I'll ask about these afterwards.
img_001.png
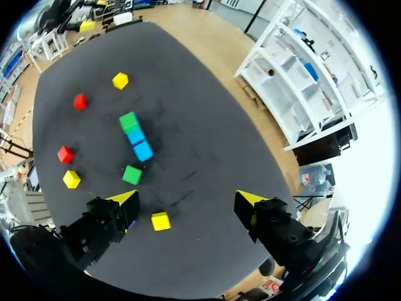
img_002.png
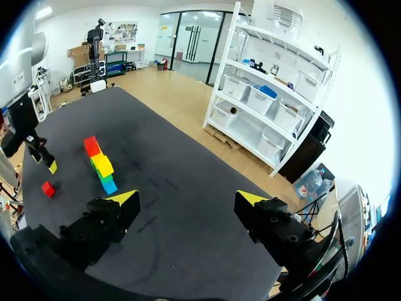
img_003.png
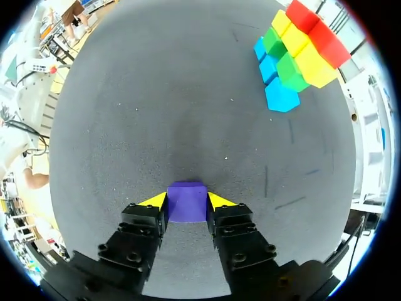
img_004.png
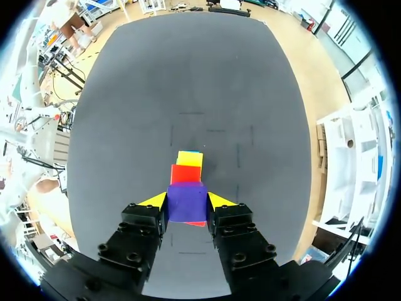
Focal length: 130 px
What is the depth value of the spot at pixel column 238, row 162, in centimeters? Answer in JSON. {"answer_cm": 24.5}
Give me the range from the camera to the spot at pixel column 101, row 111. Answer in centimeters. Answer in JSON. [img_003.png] {"answer_cm": 13.6}
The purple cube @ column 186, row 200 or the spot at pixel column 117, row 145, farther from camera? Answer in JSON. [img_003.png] {"answer": "spot at pixel column 117, row 145"}
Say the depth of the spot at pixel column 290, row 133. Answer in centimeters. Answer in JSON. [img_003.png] {"answer_cm": 12.9}
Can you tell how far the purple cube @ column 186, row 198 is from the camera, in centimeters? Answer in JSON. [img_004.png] {"answer_cm": 10.7}
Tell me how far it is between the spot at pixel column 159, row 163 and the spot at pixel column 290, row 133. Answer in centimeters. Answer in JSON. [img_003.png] {"answer_cm": 15.4}
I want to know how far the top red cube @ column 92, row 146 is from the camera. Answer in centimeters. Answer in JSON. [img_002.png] {"answer_cm": 22.4}
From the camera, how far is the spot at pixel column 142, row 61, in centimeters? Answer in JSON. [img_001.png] {"answer_cm": 35.9}
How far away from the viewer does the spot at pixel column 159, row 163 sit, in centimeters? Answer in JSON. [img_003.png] {"answer_cm": 12.8}
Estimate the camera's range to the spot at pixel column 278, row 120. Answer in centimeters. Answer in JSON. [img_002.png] {"answer_cm": 111.4}
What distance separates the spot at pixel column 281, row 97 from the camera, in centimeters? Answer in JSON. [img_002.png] {"answer_cm": 126.2}
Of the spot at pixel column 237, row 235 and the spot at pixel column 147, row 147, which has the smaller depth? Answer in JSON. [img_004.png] {"answer": "spot at pixel column 237, row 235"}
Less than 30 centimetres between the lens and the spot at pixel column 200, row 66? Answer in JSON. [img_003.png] {"answer": true}
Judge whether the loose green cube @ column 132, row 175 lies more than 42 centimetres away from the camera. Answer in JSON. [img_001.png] {"answer": false}
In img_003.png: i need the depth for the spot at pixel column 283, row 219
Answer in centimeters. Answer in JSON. {"answer_cm": 11.6}
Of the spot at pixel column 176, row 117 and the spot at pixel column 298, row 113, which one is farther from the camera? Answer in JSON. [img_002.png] {"answer": "spot at pixel column 176, row 117"}
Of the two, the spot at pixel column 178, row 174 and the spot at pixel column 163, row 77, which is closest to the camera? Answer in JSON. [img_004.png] {"answer": "spot at pixel column 178, row 174"}
